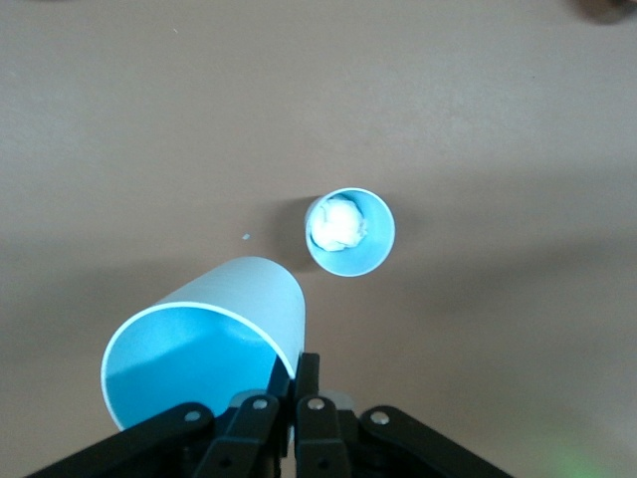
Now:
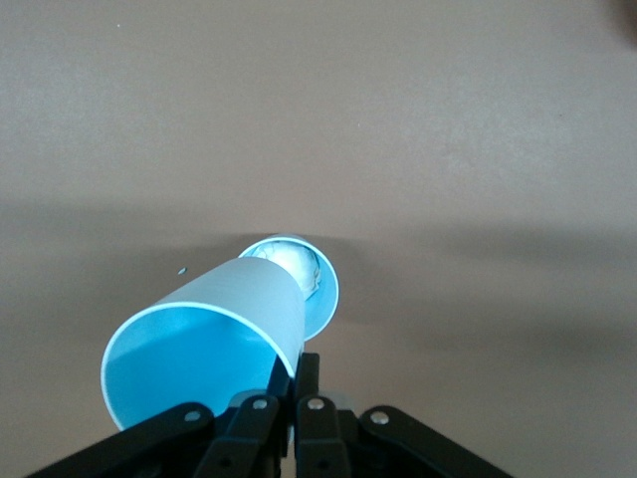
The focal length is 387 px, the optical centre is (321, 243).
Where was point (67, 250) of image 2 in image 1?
[144, 230]
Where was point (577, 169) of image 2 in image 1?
[550, 119]
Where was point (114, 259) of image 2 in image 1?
[187, 233]
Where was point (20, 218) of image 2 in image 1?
[101, 206]
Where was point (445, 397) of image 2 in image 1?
[467, 317]
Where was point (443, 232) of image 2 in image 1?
[453, 180]
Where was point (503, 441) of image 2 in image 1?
[515, 348]
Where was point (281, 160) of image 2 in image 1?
[320, 134]
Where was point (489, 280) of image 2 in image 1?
[492, 215]
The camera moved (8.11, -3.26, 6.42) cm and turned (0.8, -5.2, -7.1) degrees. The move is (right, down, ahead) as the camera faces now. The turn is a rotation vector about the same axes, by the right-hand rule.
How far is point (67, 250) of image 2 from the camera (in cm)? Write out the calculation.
Same point in image 1: (144, 230)
Lens distortion: small
With the camera's turn undone = (144, 230) rotated by (-0.8, 5.2, 7.1) degrees = (187, 217)
Shift in x = 187 − 67 = 120 px
Pixels from centre = 187 − 321 = -134 px
Depth = (focal length × move right − pixels from centre × move ahead) ÷ shift = (387 × 8.11 − (-134) × 6.42) ÷ 120 = (3138.57 − (-860.28)) ÷ 120 = 3998.85 ÷ 120 = 33.3 cm
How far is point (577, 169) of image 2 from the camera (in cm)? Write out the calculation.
Same point in image 1: (550, 119)
Lens distortion: small
With the camera's turn undone = (550, 119) rotated by (-0.8, 5.2, 7.1) degrees = (614, 150)
Shift in x = 614 − 577 = 37 px
Pixels from centre = 614 − 321 = 293 px
Depth = (focal length × move right − pixels from centre × move ahead) ÷ shift = (387 × 8.11 − 293 × 6.42) ÷ 37 = (3138.57 − 1881.06) ÷ 37 = 1257.51 ÷ 37 = 34.0 cm
